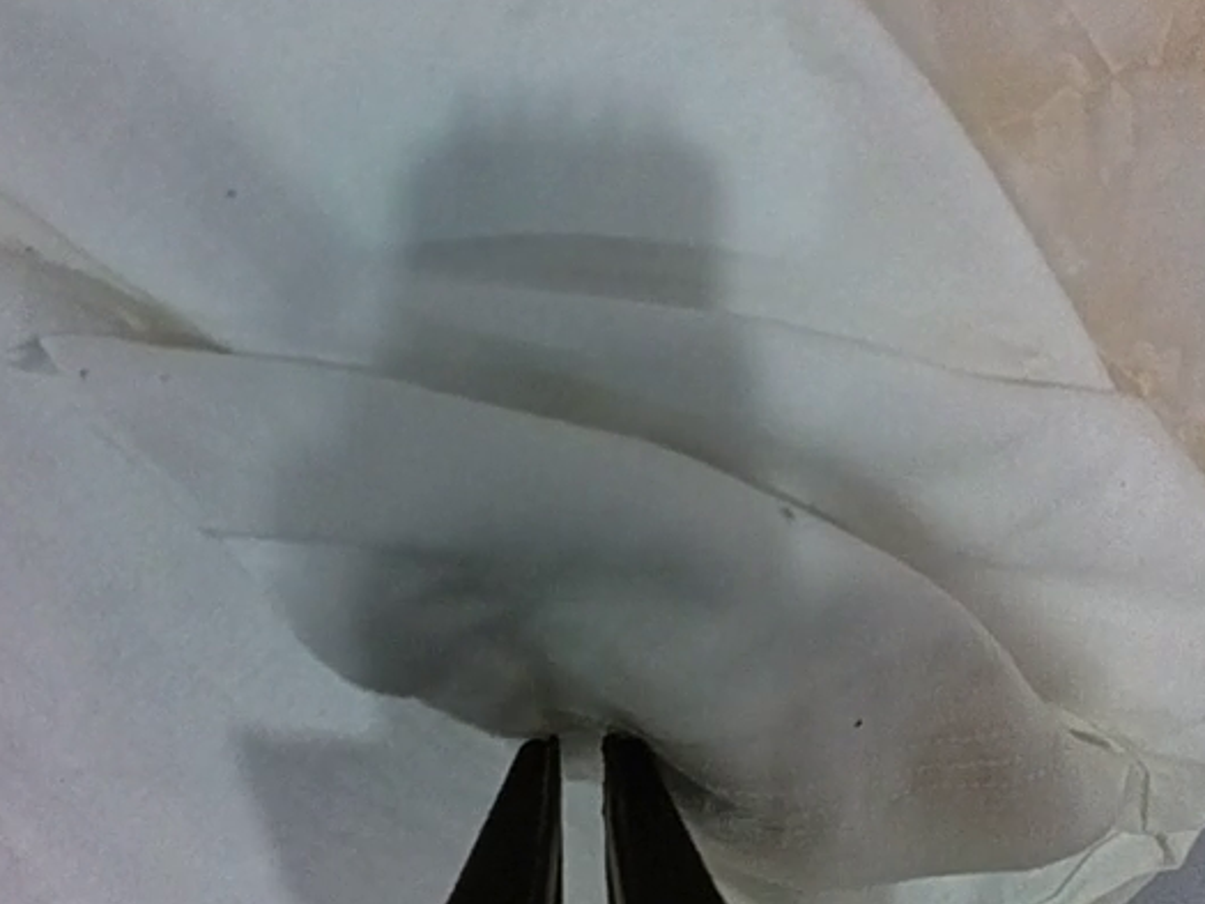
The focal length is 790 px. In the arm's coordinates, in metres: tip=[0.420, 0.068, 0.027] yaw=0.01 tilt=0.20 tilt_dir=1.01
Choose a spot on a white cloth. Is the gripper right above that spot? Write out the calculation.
White cloth: at (638, 509)
Going straight down, the gripper lands at: (577, 754)
Error right in the picture ≈ 0.008 m
Error up in the picture ≈ 0.036 m
Picture right, in the arm's axes = (cos(yaw), sin(yaw)) = (cos(0.01), sin(0.01)) = (1.000, 0.010)
Picture up, in the arm's axes = (-sin(yaw), cos(yaw)) = (-0.010, 1.000)
Move = error right * picture right + error up * picture up = 0.008 * (1.000, 0.010) + 0.036 * (-0.010, 1.000) = (0.008, 0.036) m
New position = tip + move = (0.420, 0.068) + (0.008, 0.036) = (0.428, 0.104) m
Distance to move = sqrt(0.008^2 + 0.036^2) = 0.037 m
Lined up (within 0.02 m)? 0.037 >= 0.02, so no
